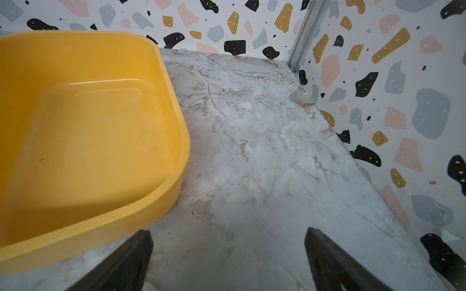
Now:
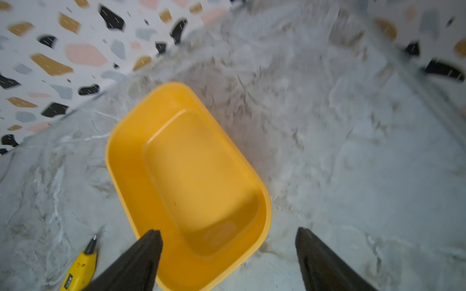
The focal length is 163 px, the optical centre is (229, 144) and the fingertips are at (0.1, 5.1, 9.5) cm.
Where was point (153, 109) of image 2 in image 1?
[102, 51]
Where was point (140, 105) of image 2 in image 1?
[86, 32]
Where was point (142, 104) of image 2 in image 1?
[89, 33]
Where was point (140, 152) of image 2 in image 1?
[48, 87]
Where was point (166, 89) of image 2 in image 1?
[131, 38]
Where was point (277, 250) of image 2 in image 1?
[164, 280]
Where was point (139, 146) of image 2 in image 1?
[52, 82]
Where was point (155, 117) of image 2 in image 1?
[99, 62]
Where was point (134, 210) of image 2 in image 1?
out of view
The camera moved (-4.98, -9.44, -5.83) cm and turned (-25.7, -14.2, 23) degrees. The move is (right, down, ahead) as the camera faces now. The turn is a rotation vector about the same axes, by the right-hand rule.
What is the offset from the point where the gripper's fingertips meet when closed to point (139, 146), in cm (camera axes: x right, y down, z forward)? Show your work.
Match in image 1: (52, 82)
Lens distortion: small
Without the rotation = (52, 82) rotated by (25.7, 14.2, -23) degrees = (80, 79)
Disparity in y = 79 - 146 = -67 px
Pixels from centre = 79 - 144 = -65 px
Depth = (focal length × move down - pixels from centre × move ahead) / disparity = (163 × (-9.44) - (-65) × (-5.83)) / (-67) = (-1538.72 - 378.95) / (-67) = -1917.67 / (-67) = 28.6 cm
Right of the camera = (x - centre x) × depth / focal length = (139 - 229) × 28.6 / 163 = -15.8 cm
Down from the camera = (y - centre y) × depth / focal length = (146 - 144) × 28.6 / 163 = 0.4 cm
From the fingertips = (right, down, depth) - fingertips = (-15.8, 0.4, 28.6) - (0.1, 5.1, 9.5) = (-15.9, -4.7, 19.1) cm
If I closed now, would that point be between the fingertips? no
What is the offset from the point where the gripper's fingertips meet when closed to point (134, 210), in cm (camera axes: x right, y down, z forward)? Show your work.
Match in image 1: out of view, so can't triangulate
Depth ≈ 22.5 cm
Right of the camera ≈ -13.1 cm
Down from the camera ≈ 8.4 cm
From the fingertips = (right, down, depth) - fingertips = (-13.1, 8.4, 22.5) - (0.1, 5.1, 9.5) = (-13.2, 3.3, 13.0) cm
If I closed now, would that point be between the fingertips? no
